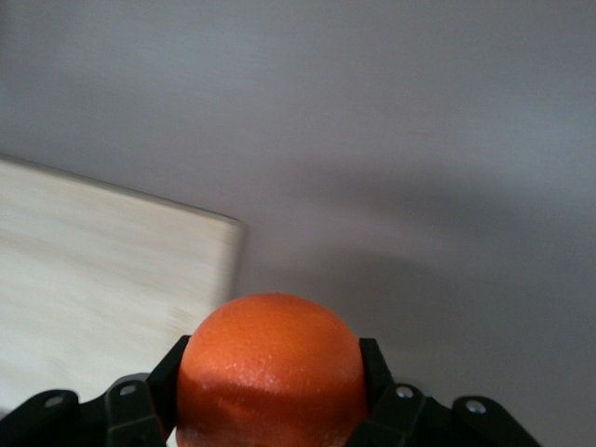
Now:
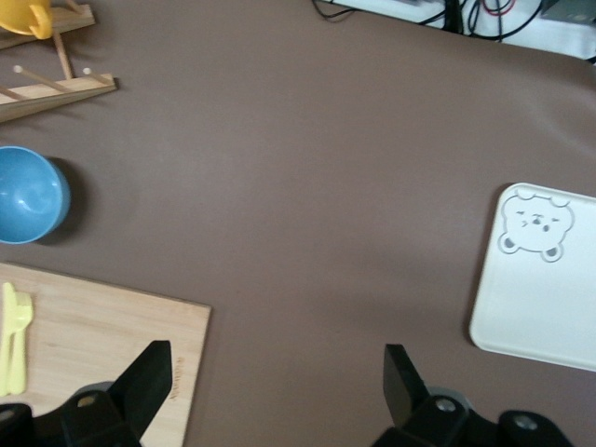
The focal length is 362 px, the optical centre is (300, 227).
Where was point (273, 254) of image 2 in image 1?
[370, 119]
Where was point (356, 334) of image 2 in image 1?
[517, 289]
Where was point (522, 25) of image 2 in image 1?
out of view
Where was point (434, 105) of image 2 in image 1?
out of view
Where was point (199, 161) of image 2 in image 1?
out of view
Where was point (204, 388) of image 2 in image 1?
hidden
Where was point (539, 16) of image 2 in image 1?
out of view
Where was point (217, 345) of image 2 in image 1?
[250, 292]
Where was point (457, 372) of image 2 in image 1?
out of view
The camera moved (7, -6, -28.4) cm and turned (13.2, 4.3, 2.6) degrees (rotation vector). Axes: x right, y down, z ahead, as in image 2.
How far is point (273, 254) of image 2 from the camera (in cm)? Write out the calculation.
In image 1: (370, 119)
Lens distortion: small
With the camera's turn undone = (370, 119) rotated by (-13.2, -4.3, -2.6) degrees = (337, 204)
Parallax in x = 337 - 273 = 64 px
Pixels from centre = 337 - 300 = 37 px
Depth = (focal length · move right - pixels from centre · move ahead) / parallax = (362 · 7 - 37 · (-28.4)) / 64 = (2534 - (-1050.8)) / 64 = 3584.8 / 64 = 56.0 cm
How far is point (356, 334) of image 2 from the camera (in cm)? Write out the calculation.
In image 1: (517, 289)
Lens distortion: small
With the camera's turn undone = (517, 289) rotated by (-13.2, -4.3, -2.6) degrees = (499, 365)
Parallax in x = 499 - 356 = 143 px
Pixels from centre = 499 - 300 = 199 px
Depth = (focal length · move right - pixels from centre · move ahead) / parallax = (362 · 7 - 199 · (-28.4)) / 143 = (2534 - (-5651.6)) / 143 = 8185.6 / 143 = 57.2 cm
